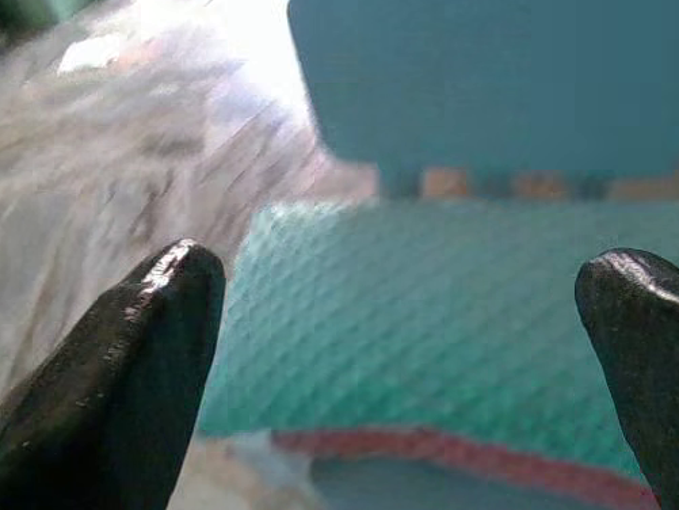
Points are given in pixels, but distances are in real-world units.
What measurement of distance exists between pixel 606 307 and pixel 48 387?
83 mm

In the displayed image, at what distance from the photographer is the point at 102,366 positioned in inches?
2.62

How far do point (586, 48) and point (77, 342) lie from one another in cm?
46.7

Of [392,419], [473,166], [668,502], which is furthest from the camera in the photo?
[473,166]

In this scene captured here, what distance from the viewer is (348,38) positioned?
484 mm

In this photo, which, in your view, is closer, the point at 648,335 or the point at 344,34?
the point at 648,335

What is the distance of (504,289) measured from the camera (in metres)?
0.448

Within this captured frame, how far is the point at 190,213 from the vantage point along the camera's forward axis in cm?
129.3

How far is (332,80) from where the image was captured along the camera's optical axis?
0.516 metres

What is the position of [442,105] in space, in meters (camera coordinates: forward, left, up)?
(0.504, -0.095, 0.138)

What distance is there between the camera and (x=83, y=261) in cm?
124.6

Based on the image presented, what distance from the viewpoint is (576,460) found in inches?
15.83

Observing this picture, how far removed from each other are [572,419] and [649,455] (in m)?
0.348

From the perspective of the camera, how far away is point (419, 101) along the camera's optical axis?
50.7 cm

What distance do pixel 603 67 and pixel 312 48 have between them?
0.250 meters

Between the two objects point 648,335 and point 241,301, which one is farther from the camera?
point 241,301

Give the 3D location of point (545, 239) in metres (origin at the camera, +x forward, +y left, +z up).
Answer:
(0.475, -0.178, 0.013)

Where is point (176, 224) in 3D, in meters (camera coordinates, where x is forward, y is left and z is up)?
(1.275, 0.368, 0.070)

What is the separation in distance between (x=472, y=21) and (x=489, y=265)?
0.202 meters

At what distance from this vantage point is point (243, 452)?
19.63 inches

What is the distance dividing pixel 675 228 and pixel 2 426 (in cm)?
52.2

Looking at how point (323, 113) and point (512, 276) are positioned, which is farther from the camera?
point (323, 113)

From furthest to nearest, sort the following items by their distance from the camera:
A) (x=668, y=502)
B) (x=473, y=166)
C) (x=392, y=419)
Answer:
1. (x=473, y=166)
2. (x=392, y=419)
3. (x=668, y=502)
